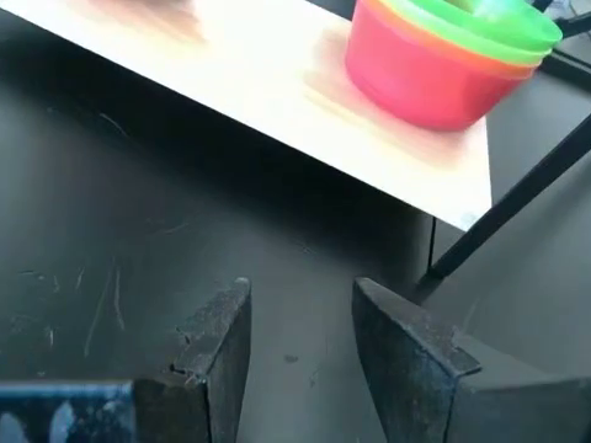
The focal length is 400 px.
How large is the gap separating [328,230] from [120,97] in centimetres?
16.1

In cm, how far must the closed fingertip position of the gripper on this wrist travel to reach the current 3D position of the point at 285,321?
7.9

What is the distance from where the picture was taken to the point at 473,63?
0.215 meters

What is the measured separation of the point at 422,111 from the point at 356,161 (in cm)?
6.7

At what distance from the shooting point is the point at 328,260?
0.217 m

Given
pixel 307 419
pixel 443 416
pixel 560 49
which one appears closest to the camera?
pixel 443 416

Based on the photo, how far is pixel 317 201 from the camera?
0.248 meters

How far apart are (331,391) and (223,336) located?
0.379 ft

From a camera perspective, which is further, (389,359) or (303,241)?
(303,241)

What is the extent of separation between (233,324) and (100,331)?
10.5 cm

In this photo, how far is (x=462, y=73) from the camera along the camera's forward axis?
0.219m

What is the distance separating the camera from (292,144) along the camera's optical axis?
20.0 centimetres

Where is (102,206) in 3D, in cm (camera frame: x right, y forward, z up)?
(-9.7, 19.3, 0.8)

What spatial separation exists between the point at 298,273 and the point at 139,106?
6.05 inches

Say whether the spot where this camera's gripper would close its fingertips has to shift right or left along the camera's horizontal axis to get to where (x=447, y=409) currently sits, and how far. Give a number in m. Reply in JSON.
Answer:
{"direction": "right", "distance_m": 0.021}

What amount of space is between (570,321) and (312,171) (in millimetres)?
180

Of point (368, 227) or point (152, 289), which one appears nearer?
point (152, 289)

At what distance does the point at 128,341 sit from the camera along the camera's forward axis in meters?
0.155

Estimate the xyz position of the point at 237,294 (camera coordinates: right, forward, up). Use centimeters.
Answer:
(-1.4, 9.2, -1.7)

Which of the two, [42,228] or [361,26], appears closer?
[42,228]

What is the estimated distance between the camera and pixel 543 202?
0.333m

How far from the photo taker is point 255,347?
6.73 inches

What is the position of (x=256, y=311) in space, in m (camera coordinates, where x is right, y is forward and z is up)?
(-0.018, 0.182, -0.042)

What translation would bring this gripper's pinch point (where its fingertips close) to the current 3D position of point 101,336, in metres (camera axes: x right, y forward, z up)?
(-0.079, 0.043, -0.026)

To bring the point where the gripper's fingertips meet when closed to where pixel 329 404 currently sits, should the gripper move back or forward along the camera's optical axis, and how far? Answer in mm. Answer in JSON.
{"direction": "forward", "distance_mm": 55}

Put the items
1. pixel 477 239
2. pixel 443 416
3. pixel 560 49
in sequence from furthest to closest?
pixel 560 49 → pixel 477 239 → pixel 443 416

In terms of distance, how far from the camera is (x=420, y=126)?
0.831 ft
